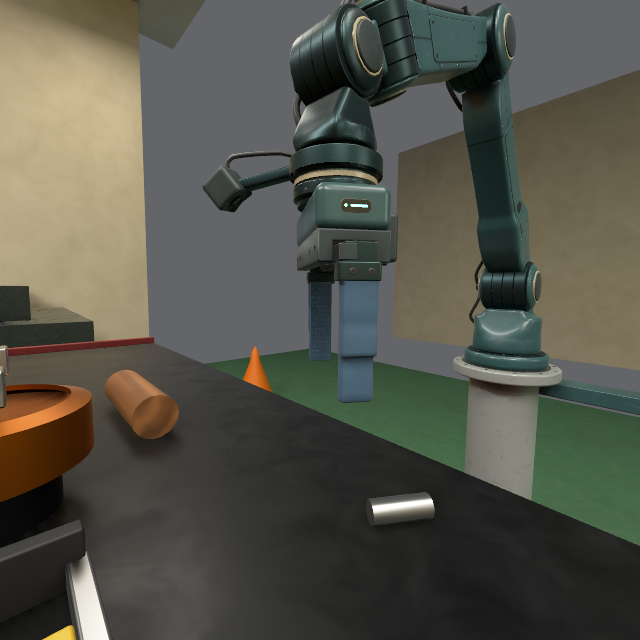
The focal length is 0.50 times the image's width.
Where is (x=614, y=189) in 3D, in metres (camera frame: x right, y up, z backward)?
(4.114, 1.823, -4.675)

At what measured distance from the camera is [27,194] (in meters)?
2.977

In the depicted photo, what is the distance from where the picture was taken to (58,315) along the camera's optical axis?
2.303 m

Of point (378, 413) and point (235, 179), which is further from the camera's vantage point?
point (378, 413)

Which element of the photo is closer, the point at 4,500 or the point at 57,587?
the point at 57,587

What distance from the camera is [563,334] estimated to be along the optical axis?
17.066 feet

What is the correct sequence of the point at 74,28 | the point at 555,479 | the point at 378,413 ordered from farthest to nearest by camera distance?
the point at 74,28 > the point at 378,413 > the point at 555,479

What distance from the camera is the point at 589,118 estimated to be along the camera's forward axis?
4835 millimetres

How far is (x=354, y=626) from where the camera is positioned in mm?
191

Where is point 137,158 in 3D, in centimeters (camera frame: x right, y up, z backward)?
(-192.5, 170.4, -353.0)

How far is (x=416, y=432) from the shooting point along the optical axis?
8.162 feet

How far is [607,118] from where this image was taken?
4.691m

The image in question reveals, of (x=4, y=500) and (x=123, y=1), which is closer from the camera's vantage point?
(x=4, y=500)

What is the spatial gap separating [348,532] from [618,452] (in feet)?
9.347

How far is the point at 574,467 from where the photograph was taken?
2.018 meters

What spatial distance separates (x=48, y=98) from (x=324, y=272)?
4.145 metres

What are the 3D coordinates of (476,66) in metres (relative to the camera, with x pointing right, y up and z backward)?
(0.179, 0.290, -0.383)

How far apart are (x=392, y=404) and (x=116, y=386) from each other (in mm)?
2858

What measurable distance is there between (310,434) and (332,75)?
1.257ft

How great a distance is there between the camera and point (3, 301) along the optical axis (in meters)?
1.872

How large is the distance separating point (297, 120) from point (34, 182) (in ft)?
12.758

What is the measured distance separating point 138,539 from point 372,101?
39.6cm

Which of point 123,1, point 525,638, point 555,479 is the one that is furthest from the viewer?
point 123,1
